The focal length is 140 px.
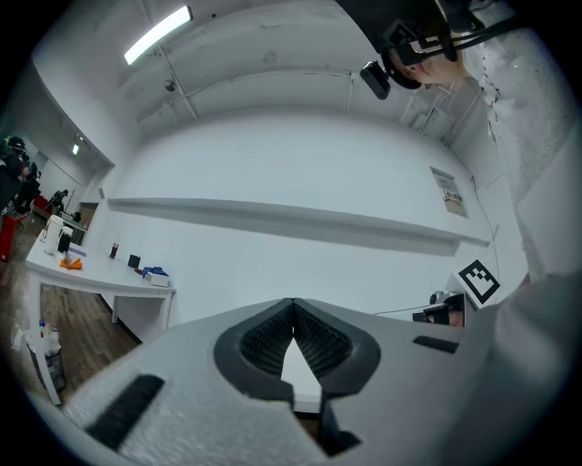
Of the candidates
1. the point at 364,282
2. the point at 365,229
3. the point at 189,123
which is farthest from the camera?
the point at 189,123

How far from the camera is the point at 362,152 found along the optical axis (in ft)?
3.515

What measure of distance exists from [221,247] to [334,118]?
1850 mm

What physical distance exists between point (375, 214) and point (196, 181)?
1.445 meters

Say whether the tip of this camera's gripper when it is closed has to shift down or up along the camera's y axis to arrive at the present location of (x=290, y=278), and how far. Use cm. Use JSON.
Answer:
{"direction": "down", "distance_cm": 25.3}

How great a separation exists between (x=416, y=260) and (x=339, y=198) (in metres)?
0.803

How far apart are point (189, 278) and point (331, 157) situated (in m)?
1.497

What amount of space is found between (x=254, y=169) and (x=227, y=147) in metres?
0.514

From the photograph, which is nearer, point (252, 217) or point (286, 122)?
point (252, 217)

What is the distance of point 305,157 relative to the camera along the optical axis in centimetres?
104.8

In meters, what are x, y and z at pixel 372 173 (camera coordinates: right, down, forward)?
(0.654, -0.472, 0.966)

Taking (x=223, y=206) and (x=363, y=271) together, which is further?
(x=223, y=206)

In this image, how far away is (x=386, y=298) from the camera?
780mm

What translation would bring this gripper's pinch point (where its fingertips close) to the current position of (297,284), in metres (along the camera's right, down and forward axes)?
(0.034, 0.290, 0.749)

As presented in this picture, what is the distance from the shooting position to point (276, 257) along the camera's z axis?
0.934 metres

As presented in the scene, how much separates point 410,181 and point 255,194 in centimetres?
129.8

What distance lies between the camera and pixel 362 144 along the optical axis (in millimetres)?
1123

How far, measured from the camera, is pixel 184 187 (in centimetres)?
102.7

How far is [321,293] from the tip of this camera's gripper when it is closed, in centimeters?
81.9

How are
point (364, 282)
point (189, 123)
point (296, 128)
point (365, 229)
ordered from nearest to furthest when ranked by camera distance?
point (364, 282) < point (365, 229) < point (296, 128) < point (189, 123)

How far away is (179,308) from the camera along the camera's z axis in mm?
808

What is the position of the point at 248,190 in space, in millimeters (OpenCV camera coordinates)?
(-308, -298, 947)

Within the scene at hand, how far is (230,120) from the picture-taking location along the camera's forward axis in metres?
1.466

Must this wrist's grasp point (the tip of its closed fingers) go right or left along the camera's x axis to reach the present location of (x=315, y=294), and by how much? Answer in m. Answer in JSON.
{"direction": "right", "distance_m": 0.145}

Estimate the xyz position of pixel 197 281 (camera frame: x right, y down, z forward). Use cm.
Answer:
(-70.4, 37.7, 88.4)

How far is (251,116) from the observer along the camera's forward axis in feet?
4.792
